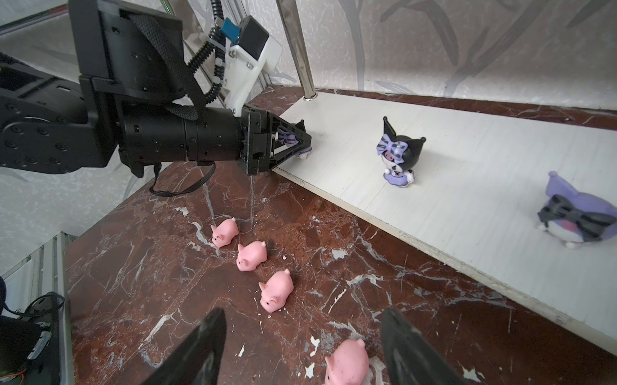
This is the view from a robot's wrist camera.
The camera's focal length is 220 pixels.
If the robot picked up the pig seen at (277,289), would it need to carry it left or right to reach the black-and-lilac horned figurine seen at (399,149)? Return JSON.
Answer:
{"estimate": "right"}
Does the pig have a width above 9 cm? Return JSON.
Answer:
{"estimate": false}
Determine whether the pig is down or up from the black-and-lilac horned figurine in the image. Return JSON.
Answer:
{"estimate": "down"}
